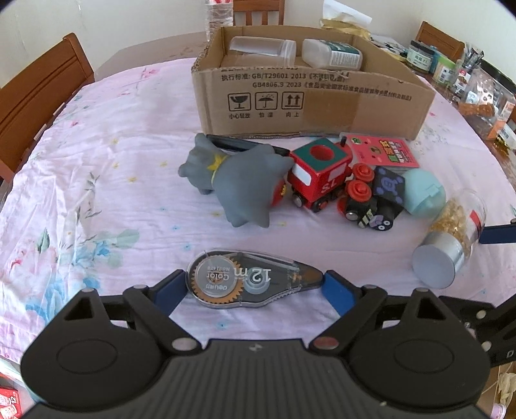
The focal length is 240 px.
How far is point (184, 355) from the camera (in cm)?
5.5
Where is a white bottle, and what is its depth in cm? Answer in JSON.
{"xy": [319, 53], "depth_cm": 29.0}
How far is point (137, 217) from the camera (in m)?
0.180
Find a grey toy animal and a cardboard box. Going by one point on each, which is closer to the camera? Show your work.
Grey toy animal: at (246, 180), depth ≈ 15.2 cm
Cardboard box: at (382, 99), depth ≈ 19.2 cm
Compare the depths: 15.2 < 19.2
Closer: grey toy animal
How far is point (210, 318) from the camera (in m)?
0.138
